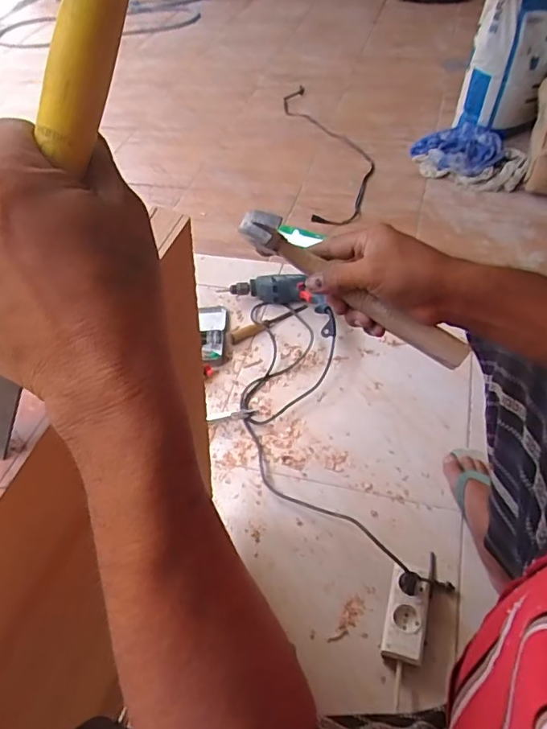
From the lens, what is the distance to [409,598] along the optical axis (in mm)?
805

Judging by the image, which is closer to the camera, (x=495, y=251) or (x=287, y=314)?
(x=287, y=314)

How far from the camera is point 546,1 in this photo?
1510 millimetres

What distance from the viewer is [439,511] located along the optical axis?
0.93 m

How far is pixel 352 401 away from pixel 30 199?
3.101 ft

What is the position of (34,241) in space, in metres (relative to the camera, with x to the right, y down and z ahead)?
(-0.093, -0.048, 0.203)

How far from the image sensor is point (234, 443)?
41.59 inches

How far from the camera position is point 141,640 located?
0.23m

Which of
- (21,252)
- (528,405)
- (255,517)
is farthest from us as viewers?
(255,517)

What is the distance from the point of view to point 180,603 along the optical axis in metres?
0.23

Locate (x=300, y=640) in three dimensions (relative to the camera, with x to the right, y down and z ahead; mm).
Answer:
(42, 429, 810)

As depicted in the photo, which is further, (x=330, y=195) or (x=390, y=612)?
(x=330, y=195)

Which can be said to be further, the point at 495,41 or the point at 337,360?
the point at 495,41

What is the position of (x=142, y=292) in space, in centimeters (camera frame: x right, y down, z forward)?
(-5.6, -3.1, 22.3)

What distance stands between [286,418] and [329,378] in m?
0.14

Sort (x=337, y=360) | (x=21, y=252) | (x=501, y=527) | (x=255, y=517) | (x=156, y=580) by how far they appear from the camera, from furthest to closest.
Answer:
(x=337, y=360)
(x=255, y=517)
(x=501, y=527)
(x=156, y=580)
(x=21, y=252)

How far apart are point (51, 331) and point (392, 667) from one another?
2.565 ft

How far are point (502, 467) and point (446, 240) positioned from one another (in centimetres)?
105.4

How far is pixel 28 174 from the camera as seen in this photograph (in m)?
0.20

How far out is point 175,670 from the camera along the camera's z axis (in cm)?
23.6

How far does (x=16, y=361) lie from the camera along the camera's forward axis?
0.23 meters

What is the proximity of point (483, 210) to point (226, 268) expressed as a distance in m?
0.81

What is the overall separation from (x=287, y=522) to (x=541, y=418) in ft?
1.75
